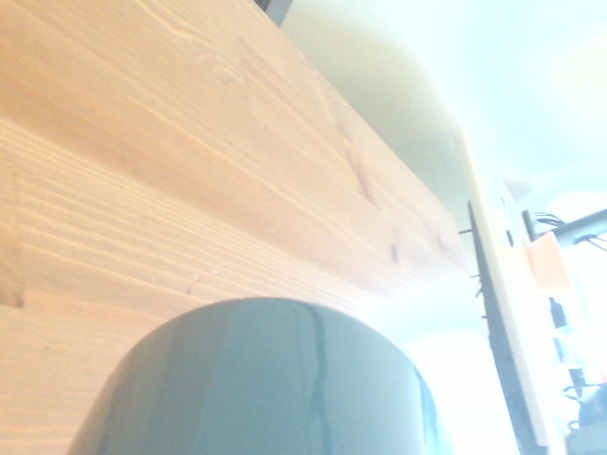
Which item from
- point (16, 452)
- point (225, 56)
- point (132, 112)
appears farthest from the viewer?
point (225, 56)

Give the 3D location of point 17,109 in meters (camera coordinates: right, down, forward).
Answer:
(-0.087, -0.036, 0.222)

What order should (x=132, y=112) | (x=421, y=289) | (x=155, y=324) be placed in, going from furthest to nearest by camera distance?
(x=421, y=289) → (x=132, y=112) → (x=155, y=324)

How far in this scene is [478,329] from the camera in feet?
2.600

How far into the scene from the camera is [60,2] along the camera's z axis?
0.259 m

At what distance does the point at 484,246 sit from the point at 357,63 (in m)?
0.311

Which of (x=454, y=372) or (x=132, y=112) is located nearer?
(x=132, y=112)

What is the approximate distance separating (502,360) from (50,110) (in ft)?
2.688

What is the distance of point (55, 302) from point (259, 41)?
0.868 feet

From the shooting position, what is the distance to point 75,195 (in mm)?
235

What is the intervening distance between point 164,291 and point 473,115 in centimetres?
104.7

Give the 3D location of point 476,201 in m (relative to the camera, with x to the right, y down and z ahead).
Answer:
(0.246, -0.037, 1.031)

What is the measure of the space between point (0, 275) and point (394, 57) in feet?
2.930

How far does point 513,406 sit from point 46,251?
82.2cm

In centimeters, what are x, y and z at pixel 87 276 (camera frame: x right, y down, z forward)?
(-6.8, 1.5, 22.8)

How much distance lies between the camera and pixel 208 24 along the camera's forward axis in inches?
14.69

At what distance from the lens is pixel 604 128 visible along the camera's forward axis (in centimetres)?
137.8

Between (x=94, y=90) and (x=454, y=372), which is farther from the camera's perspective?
(x=454, y=372)

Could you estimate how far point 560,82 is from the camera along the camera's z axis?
118.5cm

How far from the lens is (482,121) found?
1261mm

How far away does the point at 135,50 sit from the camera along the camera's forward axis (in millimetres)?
297

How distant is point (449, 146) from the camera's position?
4.350ft

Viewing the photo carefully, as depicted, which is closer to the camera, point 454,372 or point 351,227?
point 351,227
